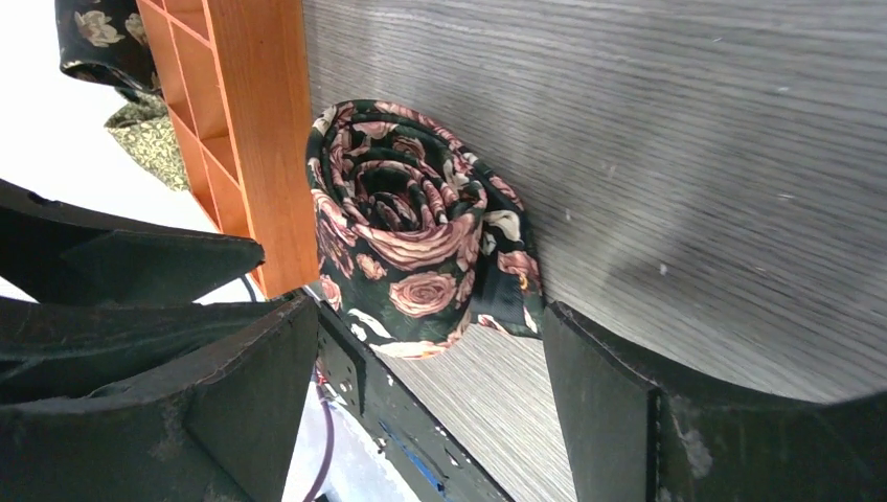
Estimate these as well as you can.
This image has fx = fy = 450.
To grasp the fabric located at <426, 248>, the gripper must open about 77 mm.
